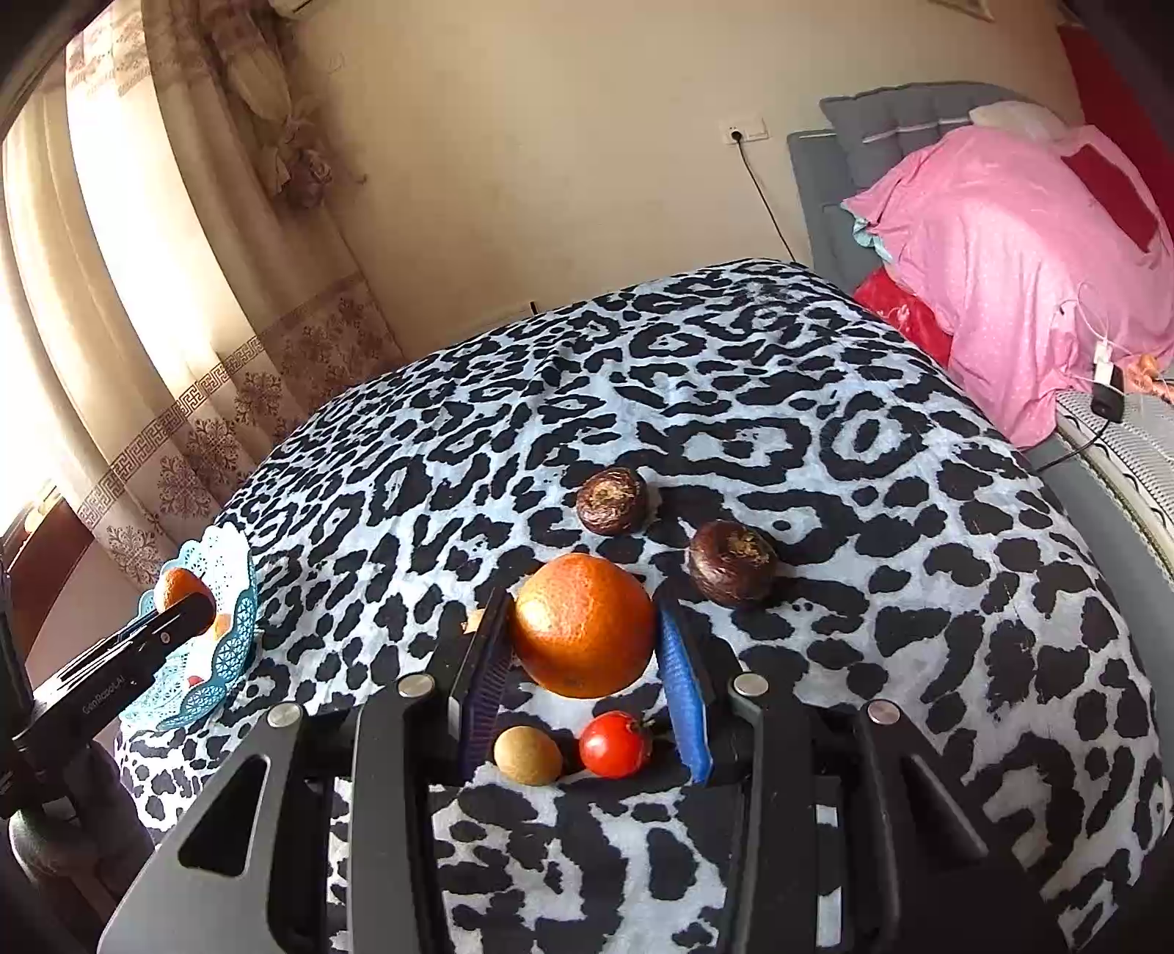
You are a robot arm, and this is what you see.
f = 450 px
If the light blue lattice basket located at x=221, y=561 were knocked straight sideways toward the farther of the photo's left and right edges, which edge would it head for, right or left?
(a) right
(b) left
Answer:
(a)
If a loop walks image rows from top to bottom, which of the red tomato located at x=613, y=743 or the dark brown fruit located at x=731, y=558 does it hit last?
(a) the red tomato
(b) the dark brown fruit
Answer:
(a)
